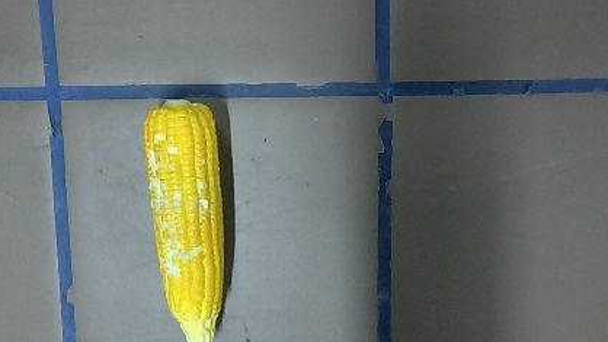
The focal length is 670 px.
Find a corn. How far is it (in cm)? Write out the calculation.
Position in the image: (182, 152)
Edges: (154, 229), (221, 224)
Size in pixels = √((221 - 154)² + (229 - 224)²) = 67 px
Real size ≈ 4.5 cm
Depth = focal length × real size / size in pixels = 670 × 4.5 / 67 = 45.0 cm
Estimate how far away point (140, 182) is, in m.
0.495
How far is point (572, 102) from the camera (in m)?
0.481
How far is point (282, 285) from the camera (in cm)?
50.6
